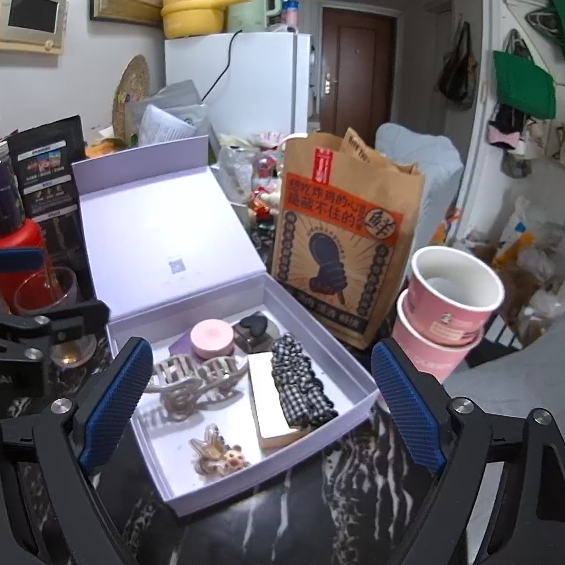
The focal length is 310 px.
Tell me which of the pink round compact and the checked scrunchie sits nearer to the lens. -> Should be the checked scrunchie.
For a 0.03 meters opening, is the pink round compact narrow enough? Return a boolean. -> false
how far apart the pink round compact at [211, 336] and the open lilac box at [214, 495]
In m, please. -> Straight line: 0.178 meters.
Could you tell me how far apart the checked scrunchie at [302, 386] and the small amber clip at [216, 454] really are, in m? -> Roughly 0.101 meters in a straight line.
